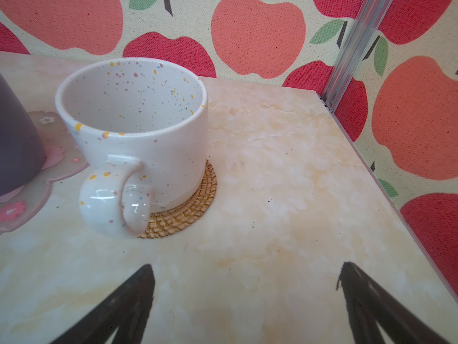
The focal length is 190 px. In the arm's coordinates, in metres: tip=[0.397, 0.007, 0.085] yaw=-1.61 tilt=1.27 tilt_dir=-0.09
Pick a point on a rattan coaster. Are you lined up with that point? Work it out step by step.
Rattan coaster: pixel (167, 222)
Where the gripper would land if lowered straight down: (229, 311)
Error right in the image ≈ -0.061 m
Error up in the image ≈ 0.058 m
Image right, in the arm's axes = (cos(yaw), sin(yaw)) = (cos(-1.61), sin(-1.61)) = (-0.039, -0.999)
Image up, in the arm's axes = (-sin(yaw), cos(yaw)) = (0.999, -0.039)
Move = error right · image right + error up · image up = -0.061 · (-0.039, -0.999) + 0.058 · (0.999, -0.039) = (0.060, 0.059) m
Target = tip + move = (0.397, 0.007) + (0.060, 0.059) = (0.457, 0.066) m
Distance to move = √(0.060² + 0.059²) = 0.084 m
Lined up (within 0.02 m)? 0.084 ≥ 0.02, so no
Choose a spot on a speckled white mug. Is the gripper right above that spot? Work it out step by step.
Speckled white mug: pixel (131, 104)
Where the gripper would land if lowered straight down: (229, 311)
Error right in the image ≈ -0.107 m
Error up in the image ≈ 0.125 m
Image right, in the arm's axes = (cos(yaw), sin(yaw)) = (cos(-1.61), sin(-1.61)) = (-0.039, -0.999)
Image up, in the arm's axes = (-sin(yaw), cos(yaw)) = (0.999, -0.039)
Move = error right · image right + error up · image up = -0.107 · (-0.039, -0.999) + 0.125 · (0.999, -0.039) = (0.129, 0.102) m
Target = tip + move = (0.397, 0.007) + (0.129, 0.102) = (0.526, 0.109) m
Distance to move = √(0.129² + 0.102²) = 0.164 m
Lined up (within 0.02 m)? 0.164 ≥ 0.02, so no
